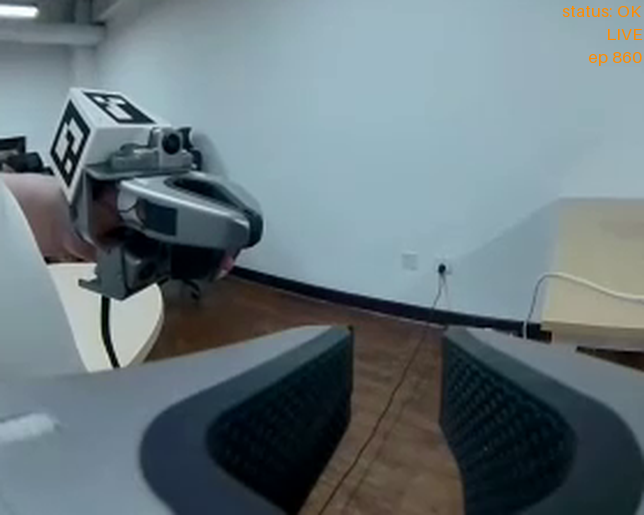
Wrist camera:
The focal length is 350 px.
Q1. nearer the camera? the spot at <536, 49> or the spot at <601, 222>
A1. the spot at <601, 222>

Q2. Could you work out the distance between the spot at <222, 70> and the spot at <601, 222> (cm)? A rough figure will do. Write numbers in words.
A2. two hundred fifty-two centimetres

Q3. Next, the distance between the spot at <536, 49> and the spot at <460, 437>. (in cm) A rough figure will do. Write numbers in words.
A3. one hundred fifty-six centimetres

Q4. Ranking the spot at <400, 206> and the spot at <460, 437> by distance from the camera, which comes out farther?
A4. the spot at <400, 206>

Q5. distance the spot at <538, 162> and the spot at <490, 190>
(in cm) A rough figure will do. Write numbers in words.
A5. twenty-six centimetres

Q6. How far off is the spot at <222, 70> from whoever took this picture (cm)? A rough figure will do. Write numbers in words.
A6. two hundred thirty-two centimetres

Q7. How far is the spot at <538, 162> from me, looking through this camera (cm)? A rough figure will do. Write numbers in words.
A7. one hundred twenty-seven centimetres

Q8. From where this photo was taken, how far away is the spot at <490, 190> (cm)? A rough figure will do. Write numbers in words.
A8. one hundred forty-five centimetres

